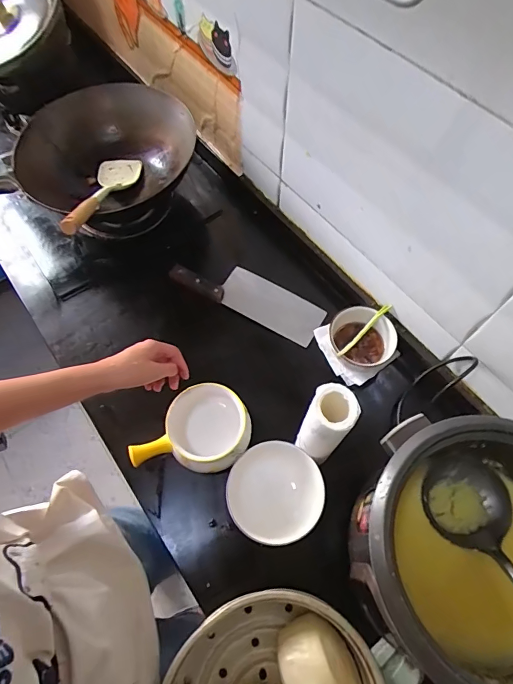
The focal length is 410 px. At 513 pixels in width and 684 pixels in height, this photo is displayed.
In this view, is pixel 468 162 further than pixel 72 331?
No

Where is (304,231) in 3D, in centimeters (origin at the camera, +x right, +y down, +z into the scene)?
(9.5, -21.8, 80.0)

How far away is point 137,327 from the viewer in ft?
2.636

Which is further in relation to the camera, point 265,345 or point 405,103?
point 265,345

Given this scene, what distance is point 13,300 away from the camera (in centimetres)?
179.1

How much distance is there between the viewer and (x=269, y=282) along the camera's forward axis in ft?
2.719

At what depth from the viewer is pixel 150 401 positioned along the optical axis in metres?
0.740

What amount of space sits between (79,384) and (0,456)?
125.0 centimetres

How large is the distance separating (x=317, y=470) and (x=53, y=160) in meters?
0.825

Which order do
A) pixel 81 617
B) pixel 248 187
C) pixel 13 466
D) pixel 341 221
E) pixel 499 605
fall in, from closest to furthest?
pixel 81 617, pixel 499 605, pixel 341 221, pixel 248 187, pixel 13 466

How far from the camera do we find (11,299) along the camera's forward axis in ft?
5.850

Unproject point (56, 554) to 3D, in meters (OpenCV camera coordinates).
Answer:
(-0.216, 0.230, 0.439)

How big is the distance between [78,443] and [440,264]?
1379 millimetres

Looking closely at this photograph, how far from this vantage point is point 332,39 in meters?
0.494

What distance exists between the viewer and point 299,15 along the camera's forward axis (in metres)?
0.511

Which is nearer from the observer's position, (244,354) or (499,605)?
(499,605)

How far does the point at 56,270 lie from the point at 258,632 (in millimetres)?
756

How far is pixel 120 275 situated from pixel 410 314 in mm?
609

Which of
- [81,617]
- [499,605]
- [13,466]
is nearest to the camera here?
[81,617]

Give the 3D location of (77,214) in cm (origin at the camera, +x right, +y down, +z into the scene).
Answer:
(-28.9, -20.6, 65.5)

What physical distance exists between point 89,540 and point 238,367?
436mm

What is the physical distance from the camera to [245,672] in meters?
0.489

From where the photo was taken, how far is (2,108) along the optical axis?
3.260 feet
